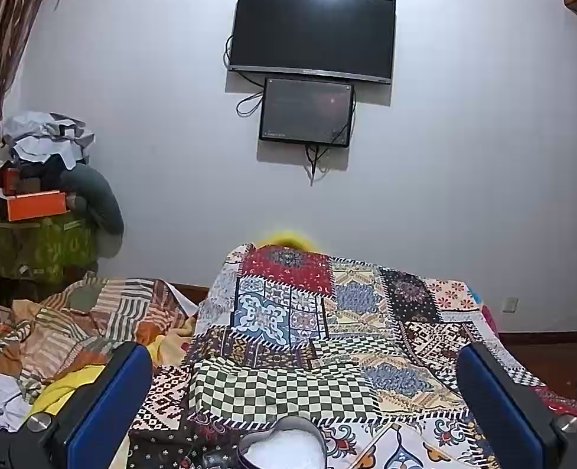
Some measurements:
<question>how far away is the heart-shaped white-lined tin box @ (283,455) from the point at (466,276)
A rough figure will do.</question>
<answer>1.7m</answer>
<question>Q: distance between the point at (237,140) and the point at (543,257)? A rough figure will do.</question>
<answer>1.8m</answer>
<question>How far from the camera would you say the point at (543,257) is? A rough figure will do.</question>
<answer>1.7m</answer>
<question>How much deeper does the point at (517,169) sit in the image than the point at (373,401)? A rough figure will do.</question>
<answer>1.1m</answer>
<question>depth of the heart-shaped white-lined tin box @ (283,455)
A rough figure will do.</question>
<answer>0.3m</answer>
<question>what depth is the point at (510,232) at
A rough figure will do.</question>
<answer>1.7m</answer>
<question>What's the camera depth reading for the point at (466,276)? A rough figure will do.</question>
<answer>1.7m</answer>
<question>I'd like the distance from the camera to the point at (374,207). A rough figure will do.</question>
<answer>1.7m</answer>
